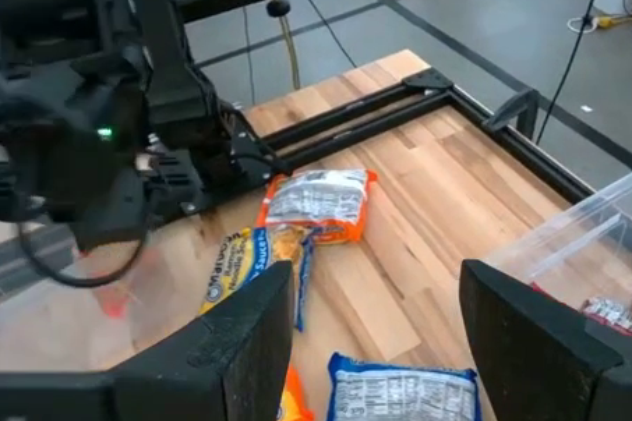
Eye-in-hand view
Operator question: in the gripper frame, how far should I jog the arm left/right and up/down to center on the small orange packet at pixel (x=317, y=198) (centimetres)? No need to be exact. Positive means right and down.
-4, 14
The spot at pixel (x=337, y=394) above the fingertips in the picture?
no
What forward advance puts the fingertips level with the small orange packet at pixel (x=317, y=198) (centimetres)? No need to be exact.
42
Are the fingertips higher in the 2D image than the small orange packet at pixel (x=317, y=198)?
no
